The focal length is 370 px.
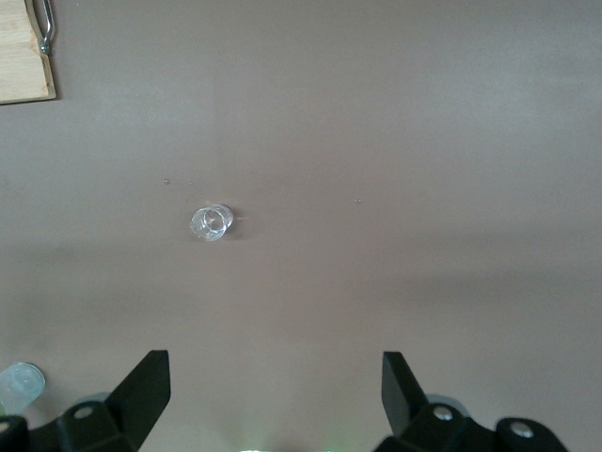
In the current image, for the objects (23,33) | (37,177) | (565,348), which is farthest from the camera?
(565,348)

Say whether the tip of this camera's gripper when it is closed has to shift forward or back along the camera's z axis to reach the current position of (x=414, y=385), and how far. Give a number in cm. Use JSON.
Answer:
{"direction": "back", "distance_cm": 4.3}

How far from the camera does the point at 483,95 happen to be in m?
0.529

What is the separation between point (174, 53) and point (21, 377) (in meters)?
0.595

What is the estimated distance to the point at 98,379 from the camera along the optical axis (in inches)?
25.36

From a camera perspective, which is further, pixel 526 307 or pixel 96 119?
pixel 526 307

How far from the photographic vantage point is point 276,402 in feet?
2.114

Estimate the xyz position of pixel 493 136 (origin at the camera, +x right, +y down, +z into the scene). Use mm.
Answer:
(284, -137, 540)

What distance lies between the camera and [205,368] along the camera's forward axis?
634mm

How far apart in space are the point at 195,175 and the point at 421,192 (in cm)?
35.1

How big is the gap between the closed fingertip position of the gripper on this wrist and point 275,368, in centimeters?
50.3

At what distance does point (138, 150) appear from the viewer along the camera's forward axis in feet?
1.832

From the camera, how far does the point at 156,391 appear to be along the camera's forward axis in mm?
137

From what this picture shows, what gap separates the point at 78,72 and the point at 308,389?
2.058 ft

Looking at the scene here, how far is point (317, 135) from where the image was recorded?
1.793 feet

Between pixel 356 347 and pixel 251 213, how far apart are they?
288mm

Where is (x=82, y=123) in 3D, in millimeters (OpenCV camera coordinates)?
(-338, -159, 553)

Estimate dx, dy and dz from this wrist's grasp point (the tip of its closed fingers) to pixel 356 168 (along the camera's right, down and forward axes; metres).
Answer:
(0.092, -0.150, 0.391)

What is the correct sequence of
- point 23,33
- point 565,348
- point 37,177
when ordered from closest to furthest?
point 23,33
point 37,177
point 565,348

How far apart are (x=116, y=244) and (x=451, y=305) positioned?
56.0 cm

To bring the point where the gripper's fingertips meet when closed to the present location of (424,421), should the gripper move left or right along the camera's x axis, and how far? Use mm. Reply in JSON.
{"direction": "right", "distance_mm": 45}

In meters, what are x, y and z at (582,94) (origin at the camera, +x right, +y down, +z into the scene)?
(0.407, -0.194, 0.525)

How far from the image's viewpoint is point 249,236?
582 mm

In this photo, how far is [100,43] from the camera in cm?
52.8

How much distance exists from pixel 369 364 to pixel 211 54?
1.823 feet

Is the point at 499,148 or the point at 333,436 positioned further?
the point at 333,436
